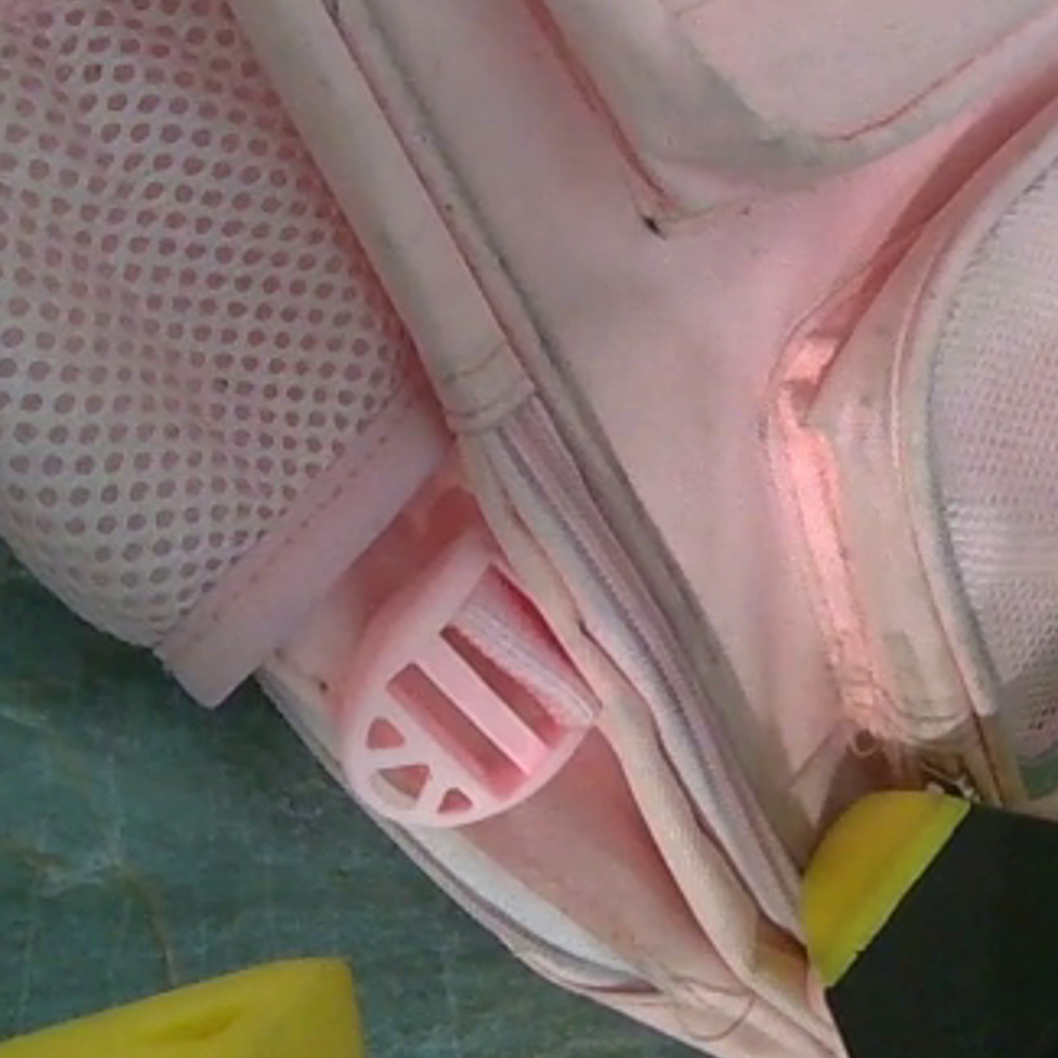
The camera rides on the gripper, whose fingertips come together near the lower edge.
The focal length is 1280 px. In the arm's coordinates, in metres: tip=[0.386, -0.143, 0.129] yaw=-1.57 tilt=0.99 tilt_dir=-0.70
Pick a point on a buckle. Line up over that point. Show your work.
Buckle: at (457, 721)
Where the gripper would land: (141, 948)
Offset right in the image ≈ 0.025 m
Offset up in the image ≈ 0.029 m
Image right, in the arm's axes = (cos(yaw), sin(yaw)) = (cos(-1.57), sin(-1.57)) = (0.001, -1.000)
Image up, in the arm's axes = (-sin(yaw), cos(yaw)) = (1.000, 0.001)
Move = offset right · image right + offset up · image up = 0.025 · (0.001, -1.000) + 0.029 · (1.000, 0.001) = (0.029, -0.025) m
New position = tip + move = (0.386, -0.143) + (0.029, -0.025) = (0.415, -0.168) m
Length of the move = √(0.029² + (-0.025)²) = 0.038 m
Lined up before moving (within 0.02 m)? 0.038 ≥ 0.02, so no
